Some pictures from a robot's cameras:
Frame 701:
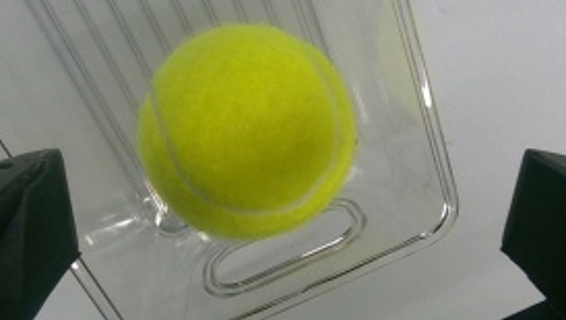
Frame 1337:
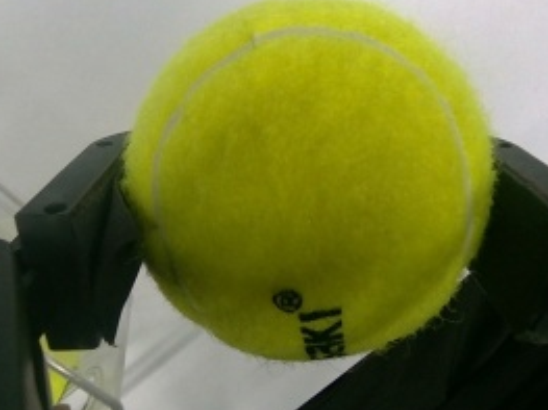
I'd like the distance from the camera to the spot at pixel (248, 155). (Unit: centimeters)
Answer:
8
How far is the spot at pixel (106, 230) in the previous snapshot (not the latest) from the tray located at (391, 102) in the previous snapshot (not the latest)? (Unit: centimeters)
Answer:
12
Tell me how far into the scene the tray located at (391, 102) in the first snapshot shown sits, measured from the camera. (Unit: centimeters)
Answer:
18
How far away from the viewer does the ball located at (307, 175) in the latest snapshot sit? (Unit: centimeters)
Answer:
8
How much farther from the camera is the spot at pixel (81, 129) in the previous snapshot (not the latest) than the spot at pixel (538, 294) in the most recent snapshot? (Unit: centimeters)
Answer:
8
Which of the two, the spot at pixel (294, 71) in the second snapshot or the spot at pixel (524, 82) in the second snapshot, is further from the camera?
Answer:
spot at pixel (524, 82) in the second snapshot
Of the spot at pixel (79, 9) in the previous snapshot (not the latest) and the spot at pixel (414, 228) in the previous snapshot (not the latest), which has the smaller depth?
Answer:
spot at pixel (79, 9) in the previous snapshot (not the latest)
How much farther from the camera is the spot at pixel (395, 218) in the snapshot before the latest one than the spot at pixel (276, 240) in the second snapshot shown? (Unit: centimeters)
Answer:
10
